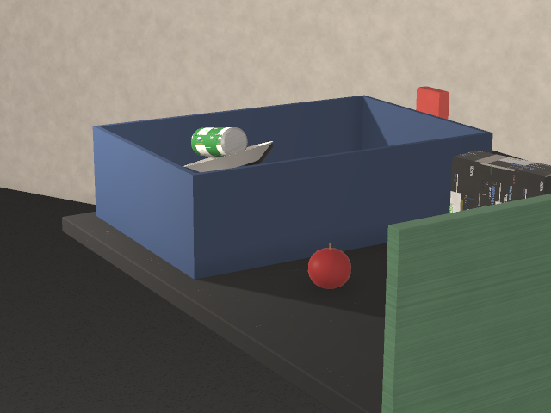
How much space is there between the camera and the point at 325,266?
5.920 ft

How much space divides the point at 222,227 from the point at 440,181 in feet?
1.426

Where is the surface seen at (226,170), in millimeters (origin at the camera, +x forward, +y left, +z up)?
(1856, 76, 56)

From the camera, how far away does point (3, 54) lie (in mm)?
5655

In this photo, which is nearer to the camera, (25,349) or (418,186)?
(418,186)

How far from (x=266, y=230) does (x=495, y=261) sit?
59.2cm

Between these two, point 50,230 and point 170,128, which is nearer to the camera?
point 170,128

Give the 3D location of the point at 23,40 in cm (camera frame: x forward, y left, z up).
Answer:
(557.1, 118.1, 77.7)

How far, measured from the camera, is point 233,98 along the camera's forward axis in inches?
199.05

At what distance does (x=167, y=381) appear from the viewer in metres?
3.716

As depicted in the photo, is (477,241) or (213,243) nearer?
(477,241)

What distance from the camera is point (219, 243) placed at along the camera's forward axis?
1.882 meters

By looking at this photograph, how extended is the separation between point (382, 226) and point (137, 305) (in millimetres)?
2426

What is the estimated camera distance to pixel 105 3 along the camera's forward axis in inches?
207.74

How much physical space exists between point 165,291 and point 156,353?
210.7cm

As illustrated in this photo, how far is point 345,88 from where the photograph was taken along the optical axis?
4773mm

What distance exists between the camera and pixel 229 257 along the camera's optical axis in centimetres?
189.9

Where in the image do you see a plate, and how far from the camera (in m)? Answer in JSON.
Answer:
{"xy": [231, 159], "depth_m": 2.039}
